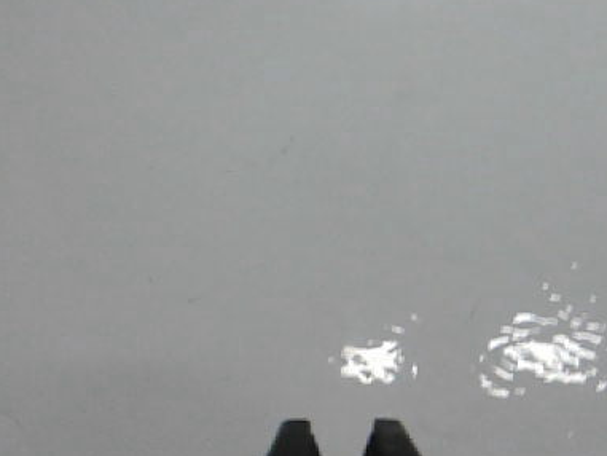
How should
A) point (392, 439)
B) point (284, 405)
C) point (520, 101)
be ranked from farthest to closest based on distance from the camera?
point (520, 101), point (284, 405), point (392, 439)

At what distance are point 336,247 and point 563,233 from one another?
93 mm

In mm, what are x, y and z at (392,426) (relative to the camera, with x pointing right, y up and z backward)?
(12, -27, -106)

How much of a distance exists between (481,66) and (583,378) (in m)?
0.136

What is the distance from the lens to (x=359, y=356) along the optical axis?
30.9 cm

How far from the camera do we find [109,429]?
0.996 ft

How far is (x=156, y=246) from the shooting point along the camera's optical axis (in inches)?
12.48

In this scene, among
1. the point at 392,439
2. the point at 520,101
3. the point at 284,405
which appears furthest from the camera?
the point at 520,101

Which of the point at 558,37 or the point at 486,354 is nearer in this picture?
the point at 486,354

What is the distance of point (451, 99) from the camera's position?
0.330 metres

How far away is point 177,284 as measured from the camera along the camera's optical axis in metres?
0.314

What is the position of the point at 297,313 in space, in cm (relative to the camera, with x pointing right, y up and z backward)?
(-0.3, -3.4, -31.2)

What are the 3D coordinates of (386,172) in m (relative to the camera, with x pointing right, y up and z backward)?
(0.034, 0.023, -0.323)

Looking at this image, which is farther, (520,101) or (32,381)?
(520,101)

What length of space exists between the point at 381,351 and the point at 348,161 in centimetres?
7.9

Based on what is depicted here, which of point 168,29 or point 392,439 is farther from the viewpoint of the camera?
point 168,29

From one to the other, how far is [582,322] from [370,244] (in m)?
0.091

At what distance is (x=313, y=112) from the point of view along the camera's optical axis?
329 millimetres

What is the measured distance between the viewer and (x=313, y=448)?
0.100m

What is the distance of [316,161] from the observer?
1.064 ft

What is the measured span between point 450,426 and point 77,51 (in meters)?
0.216

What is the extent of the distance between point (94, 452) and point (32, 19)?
0.585 ft

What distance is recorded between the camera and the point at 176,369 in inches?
12.11
